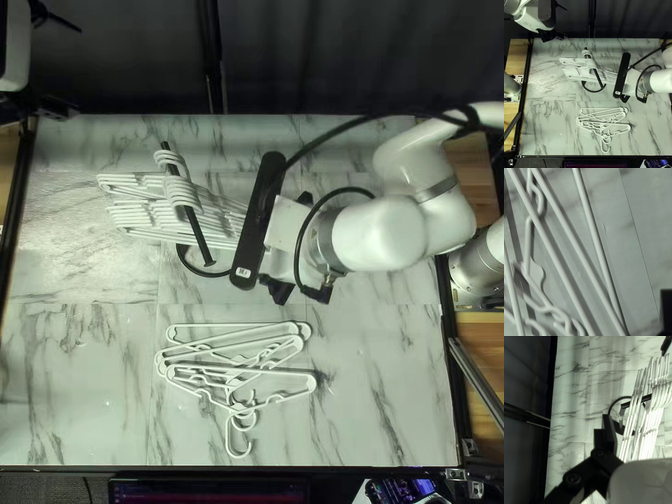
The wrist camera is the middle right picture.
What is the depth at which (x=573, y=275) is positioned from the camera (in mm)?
390

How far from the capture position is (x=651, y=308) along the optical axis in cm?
38.8

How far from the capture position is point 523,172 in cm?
39.1

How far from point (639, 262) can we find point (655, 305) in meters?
0.051

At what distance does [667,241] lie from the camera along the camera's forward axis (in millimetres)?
390

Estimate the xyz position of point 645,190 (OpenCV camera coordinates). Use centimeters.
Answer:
(6.3, -6.7, 39.1)

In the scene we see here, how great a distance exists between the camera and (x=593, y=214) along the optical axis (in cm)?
39.1

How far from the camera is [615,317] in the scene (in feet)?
1.256

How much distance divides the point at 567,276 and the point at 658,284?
0.326 feet

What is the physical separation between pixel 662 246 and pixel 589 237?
0.080 m

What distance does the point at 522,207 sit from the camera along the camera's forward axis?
1.281 feet

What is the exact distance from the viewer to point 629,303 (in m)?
0.388

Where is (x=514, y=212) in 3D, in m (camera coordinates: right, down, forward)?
(-0.073, -0.040, 0.389)

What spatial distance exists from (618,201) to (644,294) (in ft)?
0.343

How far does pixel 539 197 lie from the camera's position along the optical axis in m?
0.388

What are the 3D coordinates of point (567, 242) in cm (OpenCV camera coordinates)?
(-2.1, -1.0, 38.9)

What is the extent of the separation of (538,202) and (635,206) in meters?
0.102

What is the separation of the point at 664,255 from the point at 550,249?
123 mm
